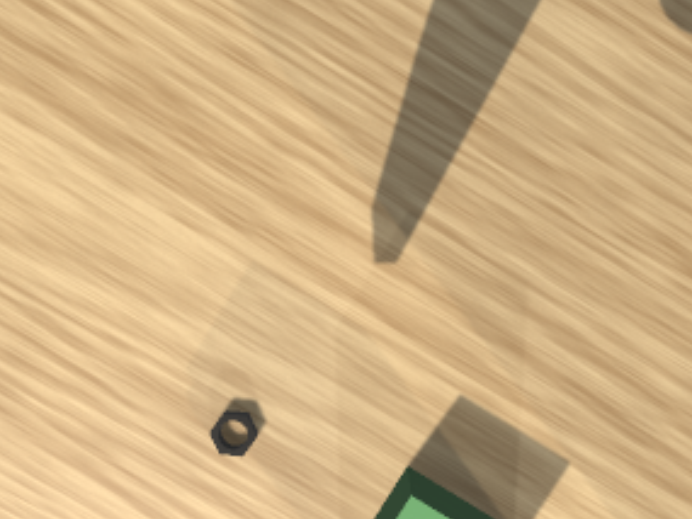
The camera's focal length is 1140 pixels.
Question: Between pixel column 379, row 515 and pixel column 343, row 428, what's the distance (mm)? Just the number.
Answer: 22

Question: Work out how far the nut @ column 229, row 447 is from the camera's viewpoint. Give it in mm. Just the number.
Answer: 265

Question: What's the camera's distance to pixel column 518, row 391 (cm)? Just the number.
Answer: 26.6

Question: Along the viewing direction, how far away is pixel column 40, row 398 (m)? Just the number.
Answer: 0.269

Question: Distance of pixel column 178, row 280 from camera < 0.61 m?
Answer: yes

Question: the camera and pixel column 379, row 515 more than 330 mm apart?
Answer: no

